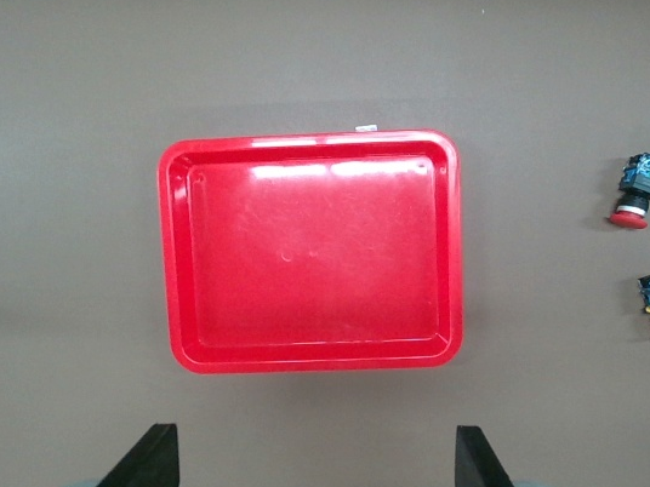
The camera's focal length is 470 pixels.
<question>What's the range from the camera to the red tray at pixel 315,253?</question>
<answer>~56.3 cm</answer>
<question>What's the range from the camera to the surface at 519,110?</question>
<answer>~53.7 cm</answer>
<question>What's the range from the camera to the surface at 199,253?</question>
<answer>~57.0 cm</answer>
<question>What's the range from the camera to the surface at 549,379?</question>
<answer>~56.1 cm</answer>
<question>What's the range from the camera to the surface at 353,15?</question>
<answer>~54.0 cm</answer>
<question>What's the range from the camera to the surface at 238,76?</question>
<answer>~55.8 cm</answer>
